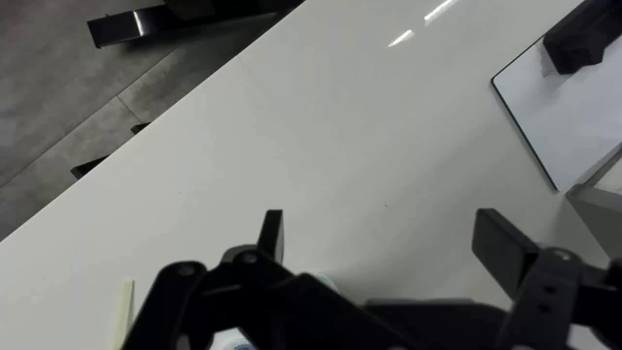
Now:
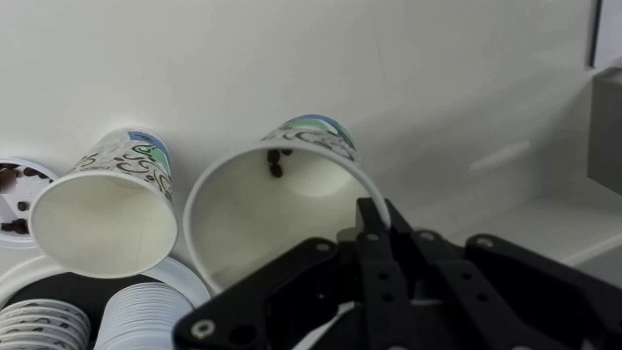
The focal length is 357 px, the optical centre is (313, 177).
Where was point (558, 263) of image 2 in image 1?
on the gripper
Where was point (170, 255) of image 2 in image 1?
out of view
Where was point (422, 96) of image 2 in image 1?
[428, 256]
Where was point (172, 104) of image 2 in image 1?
hidden
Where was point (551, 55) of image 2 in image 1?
[519, 194]
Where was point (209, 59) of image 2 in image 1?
hidden
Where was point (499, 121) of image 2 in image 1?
hidden
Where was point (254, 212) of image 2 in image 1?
out of view
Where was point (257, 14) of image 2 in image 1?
[296, 249]
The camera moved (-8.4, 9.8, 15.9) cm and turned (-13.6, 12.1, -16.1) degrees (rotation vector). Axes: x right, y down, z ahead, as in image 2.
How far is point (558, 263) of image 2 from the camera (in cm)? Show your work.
In image 1: it moves with the camera, so can't triangulate
Depth ≈ 11.0 cm
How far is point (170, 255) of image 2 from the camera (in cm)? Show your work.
In image 1: out of view, so can't triangulate
Depth ≈ 40.0 cm
